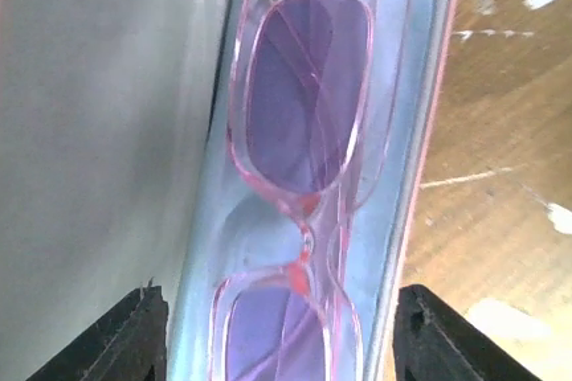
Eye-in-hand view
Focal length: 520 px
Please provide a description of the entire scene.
A pair of glasses with a translucent pinkish frame rests in an open case with a pale blue interior, and purple shows through the lenses. To the left is a plain grey surface, while to the right is a worn brown surface with pale marks. Two dark, ridged gripper fingers are visible at the lower part of the view, one on each side of the glasses.
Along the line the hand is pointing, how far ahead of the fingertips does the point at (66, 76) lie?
0.040 metres
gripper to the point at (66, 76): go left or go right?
Left
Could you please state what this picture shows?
The picture shows a gripper's two dark fingers positioned around a pair of translucent pinkish glasses lying in an open case with a pale blue interior.
